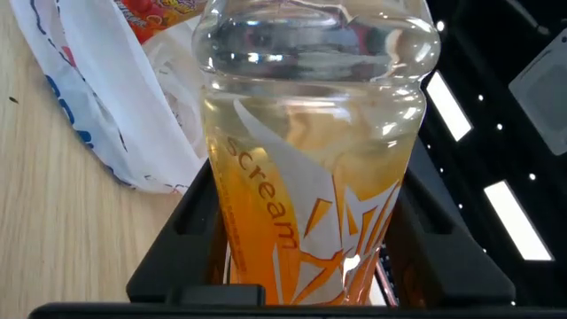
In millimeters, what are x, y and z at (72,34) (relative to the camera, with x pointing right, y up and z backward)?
(-133, 79, -180)

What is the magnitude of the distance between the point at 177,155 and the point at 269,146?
0.180 meters

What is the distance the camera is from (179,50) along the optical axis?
0.384 m

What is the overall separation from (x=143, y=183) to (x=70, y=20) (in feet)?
0.392

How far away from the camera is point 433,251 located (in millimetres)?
74

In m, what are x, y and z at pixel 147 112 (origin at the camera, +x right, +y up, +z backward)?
(-0.099, 0.035, -0.211)

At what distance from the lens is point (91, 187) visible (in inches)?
7.66

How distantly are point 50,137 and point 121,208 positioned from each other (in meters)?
0.069

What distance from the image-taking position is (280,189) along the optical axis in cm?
7.6

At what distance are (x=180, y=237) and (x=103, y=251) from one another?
147 millimetres

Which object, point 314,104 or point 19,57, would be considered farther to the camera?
point 19,57

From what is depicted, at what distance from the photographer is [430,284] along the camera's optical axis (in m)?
0.069

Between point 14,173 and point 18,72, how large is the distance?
0.213 ft

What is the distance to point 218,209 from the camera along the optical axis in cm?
9.0

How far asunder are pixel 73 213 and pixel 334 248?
0.556ft

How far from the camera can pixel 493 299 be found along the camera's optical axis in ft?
0.205

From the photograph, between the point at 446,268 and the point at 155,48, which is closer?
the point at 446,268

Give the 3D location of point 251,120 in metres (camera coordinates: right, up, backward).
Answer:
(-0.008, 0.010, -0.072)

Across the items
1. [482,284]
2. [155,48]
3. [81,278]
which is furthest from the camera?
[155,48]

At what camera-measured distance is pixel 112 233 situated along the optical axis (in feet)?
0.655

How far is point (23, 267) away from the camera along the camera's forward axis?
5.50 inches

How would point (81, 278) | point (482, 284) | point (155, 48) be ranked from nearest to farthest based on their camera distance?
1. point (482, 284)
2. point (81, 278)
3. point (155, 48)

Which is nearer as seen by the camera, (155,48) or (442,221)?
(442,221)
